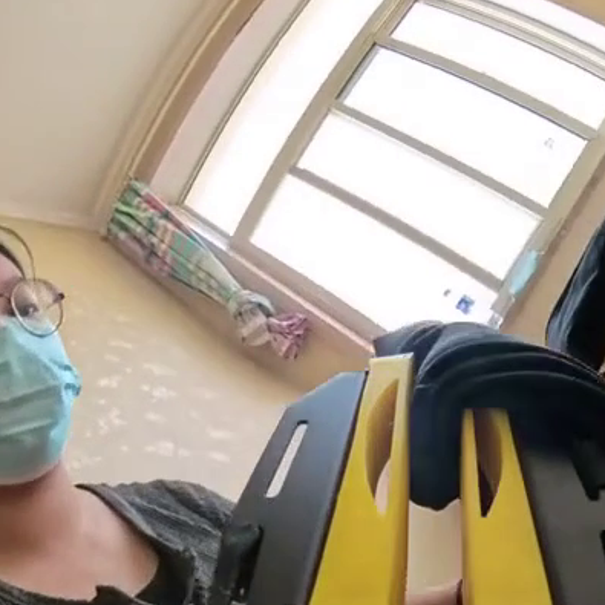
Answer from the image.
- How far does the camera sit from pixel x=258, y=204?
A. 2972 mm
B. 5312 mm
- A. 2972 mm
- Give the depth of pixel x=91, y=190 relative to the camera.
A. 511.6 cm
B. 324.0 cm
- B. 324.0 cm
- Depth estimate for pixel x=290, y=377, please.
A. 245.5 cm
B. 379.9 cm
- A. 245.5 cm
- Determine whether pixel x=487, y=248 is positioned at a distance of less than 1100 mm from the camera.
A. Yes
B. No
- B. No
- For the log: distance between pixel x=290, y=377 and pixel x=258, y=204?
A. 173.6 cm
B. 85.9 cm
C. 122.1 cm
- C. 122.1 cm
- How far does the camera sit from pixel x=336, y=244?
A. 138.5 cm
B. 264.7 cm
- B. 264.7 cm
